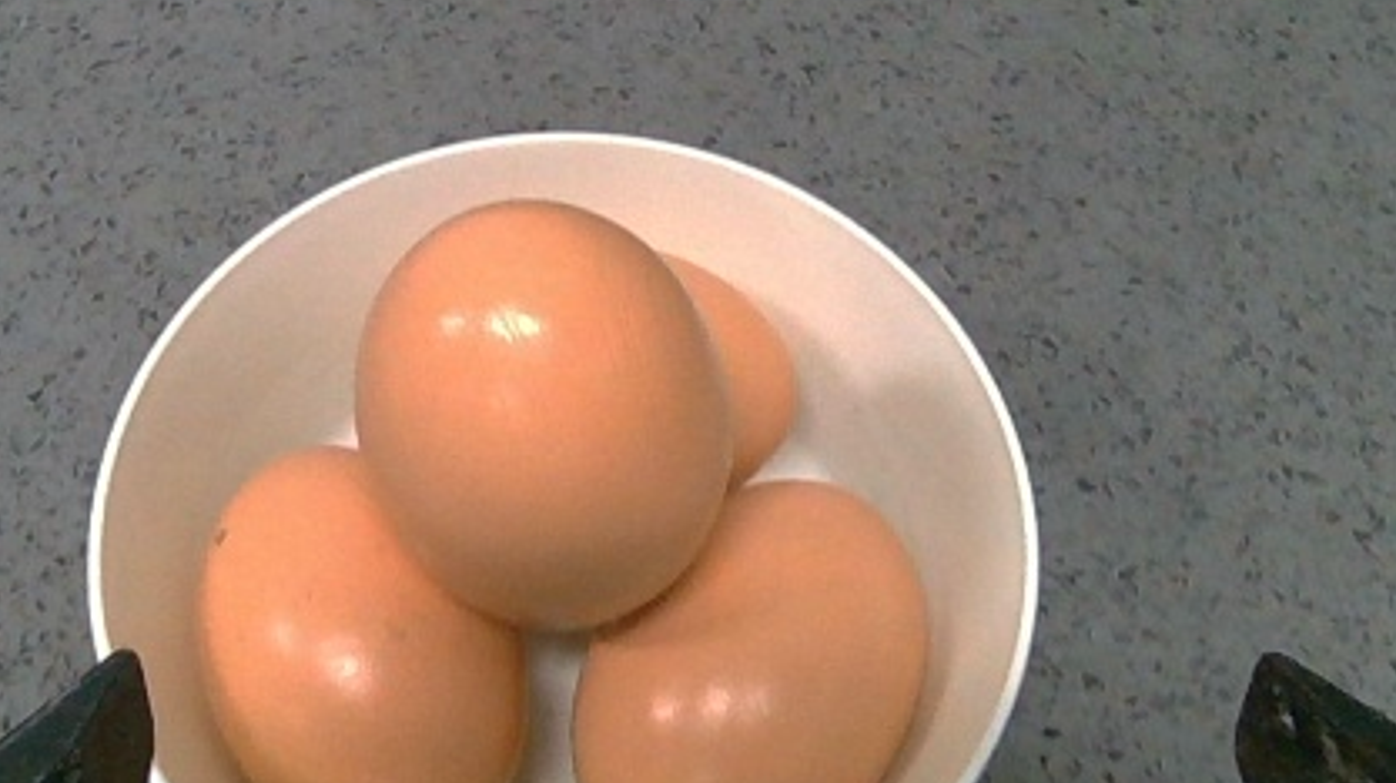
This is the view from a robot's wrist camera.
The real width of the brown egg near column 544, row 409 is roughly 4.0 cm.
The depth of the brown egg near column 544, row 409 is 13.7 cm.
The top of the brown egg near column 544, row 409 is 8.2 cm above the counter.
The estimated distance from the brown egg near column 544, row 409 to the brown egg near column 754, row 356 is 5.6 cm.
